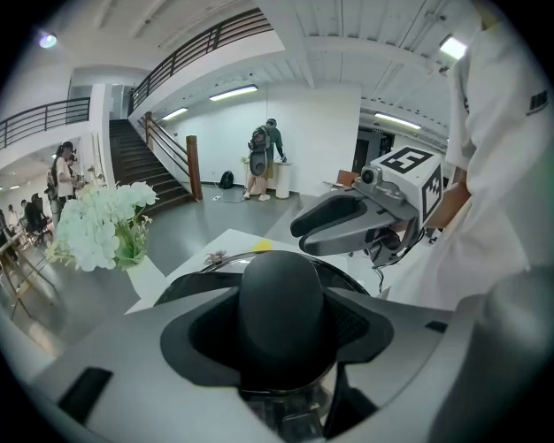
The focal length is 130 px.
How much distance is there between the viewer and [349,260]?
164.2cm

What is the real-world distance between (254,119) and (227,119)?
0.786m

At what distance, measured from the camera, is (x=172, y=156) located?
238.3 cm

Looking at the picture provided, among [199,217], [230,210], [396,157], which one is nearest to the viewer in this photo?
[396,157]

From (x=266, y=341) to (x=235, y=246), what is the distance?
1.813 feet

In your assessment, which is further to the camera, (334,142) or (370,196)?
(334,142)

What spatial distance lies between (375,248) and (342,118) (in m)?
3.154

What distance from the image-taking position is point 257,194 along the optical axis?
115.23 inches

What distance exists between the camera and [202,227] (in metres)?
1.676

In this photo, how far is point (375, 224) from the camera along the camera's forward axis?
11.4 cm

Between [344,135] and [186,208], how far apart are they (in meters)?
3.381

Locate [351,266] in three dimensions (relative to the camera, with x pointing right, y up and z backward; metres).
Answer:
(0.964, -0.583, -1.545)

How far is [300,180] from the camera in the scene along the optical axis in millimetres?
2966

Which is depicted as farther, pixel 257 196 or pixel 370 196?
pixel 257 196

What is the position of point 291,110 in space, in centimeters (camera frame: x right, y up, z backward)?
(30.7, 240.1, -238.3)

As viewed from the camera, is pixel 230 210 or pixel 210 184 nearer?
pixel 230 210

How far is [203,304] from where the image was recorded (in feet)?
0.228

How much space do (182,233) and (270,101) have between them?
3183 millimetres

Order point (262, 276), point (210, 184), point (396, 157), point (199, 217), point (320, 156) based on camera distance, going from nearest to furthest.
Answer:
1. point (262, 276)
2. point (396, 157)
3. point (199, 217)
4. point (320, 156)
5. point (210, 184)

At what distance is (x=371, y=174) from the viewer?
142mm

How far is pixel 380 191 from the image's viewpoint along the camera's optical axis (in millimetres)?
134

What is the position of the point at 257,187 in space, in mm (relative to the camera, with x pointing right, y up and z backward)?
(-434, 734, -2852)

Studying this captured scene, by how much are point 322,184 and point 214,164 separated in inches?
118.45
